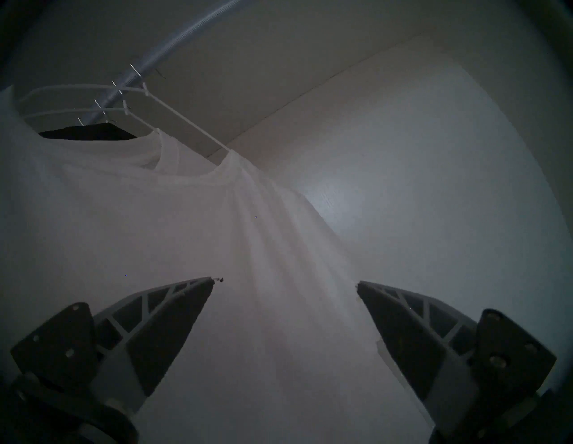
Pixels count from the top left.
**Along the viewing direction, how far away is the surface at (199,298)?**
10.2 cm

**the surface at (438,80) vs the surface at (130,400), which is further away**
the surface at (438,80)

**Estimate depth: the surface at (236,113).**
45.0 cm

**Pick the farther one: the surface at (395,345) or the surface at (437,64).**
the surface at (437,64)

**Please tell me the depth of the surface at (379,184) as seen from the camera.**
40.1 cm

